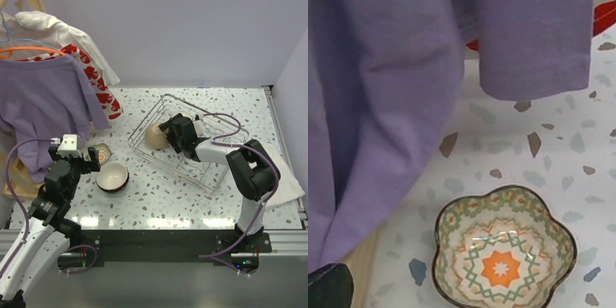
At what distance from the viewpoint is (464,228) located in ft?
1.184

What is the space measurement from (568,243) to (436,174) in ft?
0.432

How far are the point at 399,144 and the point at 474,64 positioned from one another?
207 mm

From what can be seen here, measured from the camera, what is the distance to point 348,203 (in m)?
0.305

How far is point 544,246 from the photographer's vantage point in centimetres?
35.0

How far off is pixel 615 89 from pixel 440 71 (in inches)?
9.48

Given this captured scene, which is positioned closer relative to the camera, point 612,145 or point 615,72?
point 612,145

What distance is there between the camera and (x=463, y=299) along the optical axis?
0.327m

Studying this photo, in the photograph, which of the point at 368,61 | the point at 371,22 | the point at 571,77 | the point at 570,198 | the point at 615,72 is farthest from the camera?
the point at 615,72

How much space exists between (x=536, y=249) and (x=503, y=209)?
4.0 centimetres

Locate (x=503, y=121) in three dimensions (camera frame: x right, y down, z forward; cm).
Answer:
(3.7, -2.9, 43.8)

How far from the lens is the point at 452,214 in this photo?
351mm

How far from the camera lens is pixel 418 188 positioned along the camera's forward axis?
402mm

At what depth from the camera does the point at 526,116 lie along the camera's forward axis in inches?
17.31

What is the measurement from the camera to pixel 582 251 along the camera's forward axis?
362 mm

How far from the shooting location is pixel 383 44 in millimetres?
251

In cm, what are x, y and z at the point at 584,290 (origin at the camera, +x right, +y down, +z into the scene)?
(9.0, 10.0, 34.4)

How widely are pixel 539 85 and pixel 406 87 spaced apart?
7.6 cm

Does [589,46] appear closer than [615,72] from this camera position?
Yes

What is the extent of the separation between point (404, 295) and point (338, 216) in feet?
0.278

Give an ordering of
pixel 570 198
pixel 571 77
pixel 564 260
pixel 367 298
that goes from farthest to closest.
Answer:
pixel 570 198, pixel 367 298, pixel 564 260, pixel 571 77

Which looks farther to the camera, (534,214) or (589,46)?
(534,214)

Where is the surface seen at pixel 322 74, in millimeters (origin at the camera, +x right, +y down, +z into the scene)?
(-71, -41, 265)
